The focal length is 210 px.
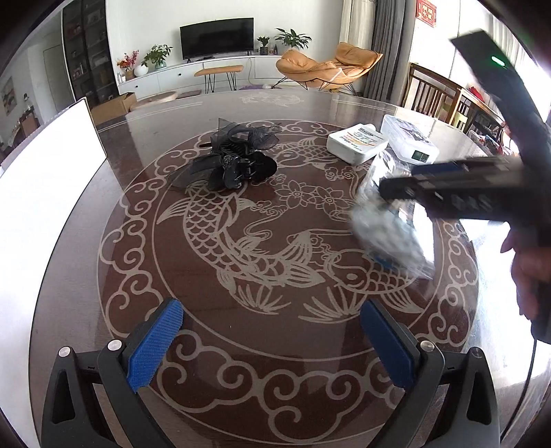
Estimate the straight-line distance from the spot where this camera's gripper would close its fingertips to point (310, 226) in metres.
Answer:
0.058

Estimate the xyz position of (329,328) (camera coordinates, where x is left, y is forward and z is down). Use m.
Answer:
(-0.034, 0.110, 0.050)

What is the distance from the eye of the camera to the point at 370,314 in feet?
0.313

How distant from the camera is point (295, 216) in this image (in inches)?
6.21

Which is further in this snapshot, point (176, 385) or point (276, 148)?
point (276, 148)

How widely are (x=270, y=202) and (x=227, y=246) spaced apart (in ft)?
0.169

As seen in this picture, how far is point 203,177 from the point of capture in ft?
0.560

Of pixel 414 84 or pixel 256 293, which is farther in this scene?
pixel 414 84

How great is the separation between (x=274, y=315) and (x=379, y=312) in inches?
2.25

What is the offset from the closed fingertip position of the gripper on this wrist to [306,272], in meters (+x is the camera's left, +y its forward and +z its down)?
(-0.024, 0.001, -0.014)

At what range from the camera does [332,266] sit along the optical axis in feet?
0.437

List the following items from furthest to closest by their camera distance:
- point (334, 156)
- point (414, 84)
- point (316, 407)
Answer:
1. point (414, 84)
2. point (334, 156)
3. point (316, 407)

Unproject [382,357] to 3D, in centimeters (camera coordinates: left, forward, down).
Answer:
(-5.2, 7.7, 5.5)

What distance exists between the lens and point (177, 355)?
0.320 feet

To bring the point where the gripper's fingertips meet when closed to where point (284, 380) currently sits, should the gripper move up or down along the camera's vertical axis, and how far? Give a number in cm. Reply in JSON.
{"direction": "down", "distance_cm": 3.9}

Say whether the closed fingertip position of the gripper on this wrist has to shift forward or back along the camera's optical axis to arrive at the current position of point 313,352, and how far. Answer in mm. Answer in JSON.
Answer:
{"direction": "back", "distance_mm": 29}

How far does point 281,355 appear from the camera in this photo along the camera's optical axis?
101 mm

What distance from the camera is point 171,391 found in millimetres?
85

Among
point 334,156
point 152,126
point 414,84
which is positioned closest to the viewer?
point 334,156

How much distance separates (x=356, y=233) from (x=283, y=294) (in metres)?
0.073

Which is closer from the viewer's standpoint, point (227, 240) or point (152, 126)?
point (227, 240)

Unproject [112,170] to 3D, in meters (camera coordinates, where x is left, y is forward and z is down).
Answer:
(0.199, 0.203, -0.088)

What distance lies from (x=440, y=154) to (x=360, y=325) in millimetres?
349

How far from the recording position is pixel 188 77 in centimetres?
185.5

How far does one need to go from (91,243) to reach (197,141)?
0.546ft

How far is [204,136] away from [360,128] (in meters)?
0.201

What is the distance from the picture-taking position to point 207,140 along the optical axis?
228mm
